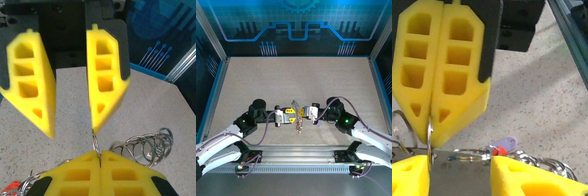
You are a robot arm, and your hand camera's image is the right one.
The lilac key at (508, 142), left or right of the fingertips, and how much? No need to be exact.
It comes to 7 centimeters to the right.
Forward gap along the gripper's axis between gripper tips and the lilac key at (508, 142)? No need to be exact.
Around 19 centimeters forward.
